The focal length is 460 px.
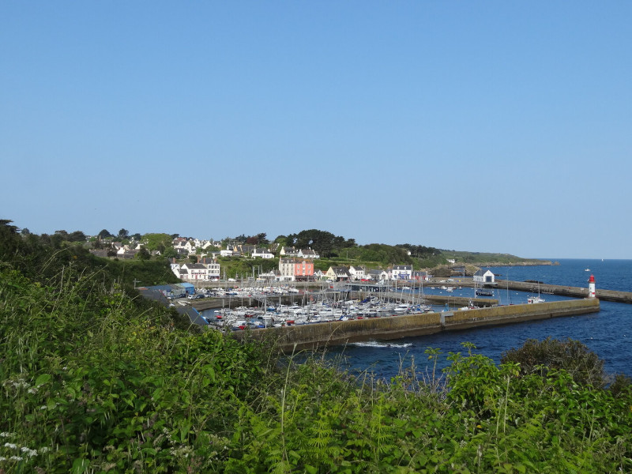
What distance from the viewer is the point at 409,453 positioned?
2.41 m

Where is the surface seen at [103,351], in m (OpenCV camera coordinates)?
(-1.53, 0.83, 3.28)

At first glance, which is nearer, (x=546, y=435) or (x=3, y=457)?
(x=3, y=457)

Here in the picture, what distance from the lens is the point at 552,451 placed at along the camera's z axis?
2.89m

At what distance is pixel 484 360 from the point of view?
5512 mm

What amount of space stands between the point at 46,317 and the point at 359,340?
96.0 ft

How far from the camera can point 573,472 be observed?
244 cm

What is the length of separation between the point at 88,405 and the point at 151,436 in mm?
381

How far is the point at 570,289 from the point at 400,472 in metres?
76.7

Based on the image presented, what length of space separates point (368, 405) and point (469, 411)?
37.8 inches

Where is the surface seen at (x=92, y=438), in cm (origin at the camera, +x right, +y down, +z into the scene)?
(-119, 107, 243)

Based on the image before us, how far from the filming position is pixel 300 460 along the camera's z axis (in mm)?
2305

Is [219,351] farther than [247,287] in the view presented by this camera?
No

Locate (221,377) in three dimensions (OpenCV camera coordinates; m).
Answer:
(-0.91, 1.35, 4.39)

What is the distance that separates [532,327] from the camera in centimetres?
3909

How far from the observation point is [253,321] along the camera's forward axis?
127 ft

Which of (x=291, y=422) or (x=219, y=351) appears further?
(x=219, y=351)

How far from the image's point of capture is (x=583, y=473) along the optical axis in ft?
8.19

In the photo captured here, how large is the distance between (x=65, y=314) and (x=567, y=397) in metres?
5.48

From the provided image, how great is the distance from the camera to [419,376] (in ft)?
42.1

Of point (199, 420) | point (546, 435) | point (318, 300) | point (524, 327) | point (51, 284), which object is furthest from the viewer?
point (318, 300)

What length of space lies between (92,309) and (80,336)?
2.65 m

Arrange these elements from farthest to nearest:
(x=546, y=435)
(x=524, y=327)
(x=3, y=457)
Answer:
(x=524, y=327) → (x=546, y=435) → (x=3, y=457)
